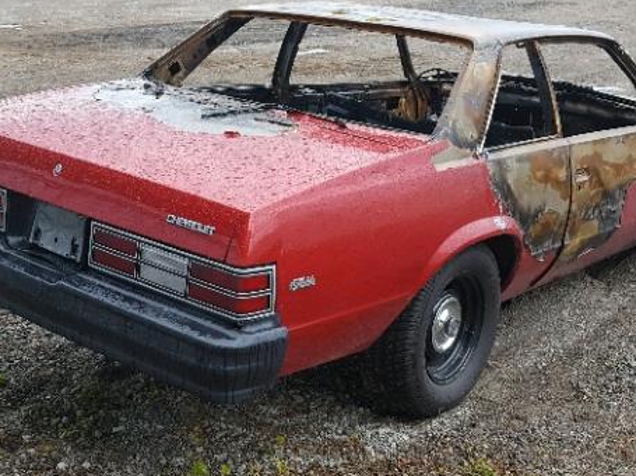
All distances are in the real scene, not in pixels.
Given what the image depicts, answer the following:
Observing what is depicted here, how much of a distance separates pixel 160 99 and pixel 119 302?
1392 mm

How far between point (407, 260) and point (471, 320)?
0.68 metres

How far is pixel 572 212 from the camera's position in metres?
4.26

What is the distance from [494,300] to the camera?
3944 mm

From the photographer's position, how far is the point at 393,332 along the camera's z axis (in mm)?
3520

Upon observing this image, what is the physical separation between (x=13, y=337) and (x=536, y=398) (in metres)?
2.25

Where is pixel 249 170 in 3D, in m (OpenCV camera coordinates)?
(-0.23, -0.22, 3.29)

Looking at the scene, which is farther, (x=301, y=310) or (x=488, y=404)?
(x=488, y=404)

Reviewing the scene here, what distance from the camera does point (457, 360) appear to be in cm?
395

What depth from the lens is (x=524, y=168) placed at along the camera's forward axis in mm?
3947

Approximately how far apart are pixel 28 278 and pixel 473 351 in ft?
5.65

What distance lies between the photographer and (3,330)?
14.7ft

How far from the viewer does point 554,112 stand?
4.29m

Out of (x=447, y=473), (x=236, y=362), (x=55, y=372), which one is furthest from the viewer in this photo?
(x=55, y=372)

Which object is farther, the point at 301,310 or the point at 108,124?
the point at 108,124

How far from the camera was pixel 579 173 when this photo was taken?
4.27 m

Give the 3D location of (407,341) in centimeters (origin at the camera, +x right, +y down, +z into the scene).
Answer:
(31, 36, 353)

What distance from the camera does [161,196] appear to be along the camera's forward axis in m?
3.13

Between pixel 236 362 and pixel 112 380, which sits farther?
pixel 112 380

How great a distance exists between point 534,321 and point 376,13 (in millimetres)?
1653

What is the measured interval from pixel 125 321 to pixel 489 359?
187cm

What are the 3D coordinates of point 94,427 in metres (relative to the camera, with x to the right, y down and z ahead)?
(-0.81, 0.69, 3.65)

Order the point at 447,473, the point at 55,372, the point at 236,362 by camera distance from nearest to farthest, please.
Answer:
the point at 236,362 → the point at 447,473 → the point at 55,372
